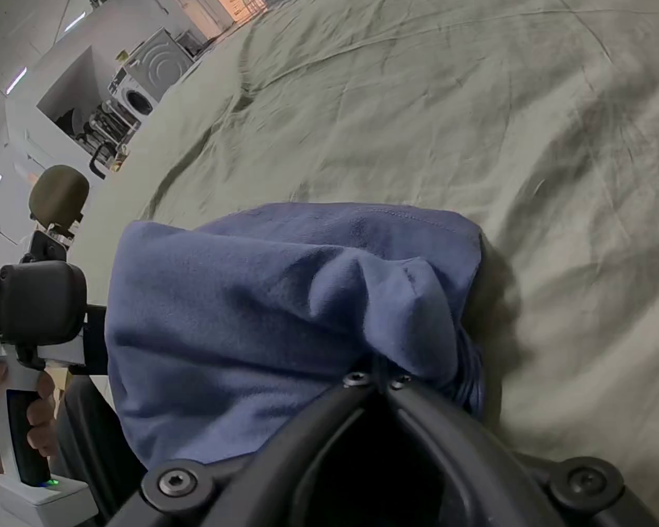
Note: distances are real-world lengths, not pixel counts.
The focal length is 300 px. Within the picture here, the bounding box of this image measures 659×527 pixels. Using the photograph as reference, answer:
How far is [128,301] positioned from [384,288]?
0.13 m

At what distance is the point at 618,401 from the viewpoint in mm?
57

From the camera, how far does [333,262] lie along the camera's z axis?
108mm

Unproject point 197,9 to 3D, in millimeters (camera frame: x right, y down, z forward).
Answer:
(-3515, -5774, 4907)

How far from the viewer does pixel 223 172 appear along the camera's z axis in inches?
10.02

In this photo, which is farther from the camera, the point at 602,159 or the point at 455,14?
the point at 455,14

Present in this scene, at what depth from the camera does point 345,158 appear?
171 mm

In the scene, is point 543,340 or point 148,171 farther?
point 148,171

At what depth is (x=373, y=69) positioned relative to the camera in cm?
20.4

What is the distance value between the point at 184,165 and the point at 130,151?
2.164 feet

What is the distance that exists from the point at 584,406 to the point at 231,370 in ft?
0.45

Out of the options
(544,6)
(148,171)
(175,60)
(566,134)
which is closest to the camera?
(566,134)

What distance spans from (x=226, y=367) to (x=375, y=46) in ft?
0.92

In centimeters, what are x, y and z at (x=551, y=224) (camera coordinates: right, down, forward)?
(8.6, -1.4, 9.3)

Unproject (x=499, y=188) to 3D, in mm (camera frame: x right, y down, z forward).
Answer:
(74, -32, 111)

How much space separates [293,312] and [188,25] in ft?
26.80

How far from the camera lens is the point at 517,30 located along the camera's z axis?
0.468ft

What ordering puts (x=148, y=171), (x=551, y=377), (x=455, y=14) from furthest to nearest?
1. (x=148, y=171)
2. (x=455, y=14)
3. (x=551, y=377)

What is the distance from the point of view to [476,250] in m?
0.10

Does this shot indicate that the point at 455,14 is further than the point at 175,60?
No

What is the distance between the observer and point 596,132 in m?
0.09

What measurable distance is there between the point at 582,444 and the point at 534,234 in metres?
0.08

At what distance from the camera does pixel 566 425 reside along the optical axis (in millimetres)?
66
